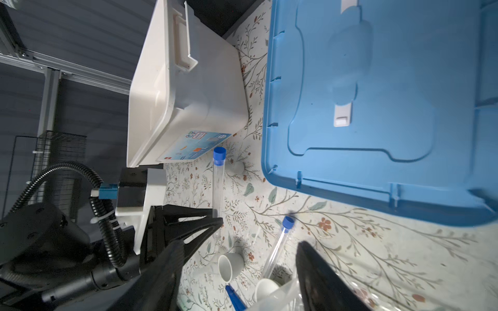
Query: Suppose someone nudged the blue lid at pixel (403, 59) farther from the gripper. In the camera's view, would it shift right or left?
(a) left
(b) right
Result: (b)
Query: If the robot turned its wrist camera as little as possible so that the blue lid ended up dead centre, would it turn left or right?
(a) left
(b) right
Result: (b)
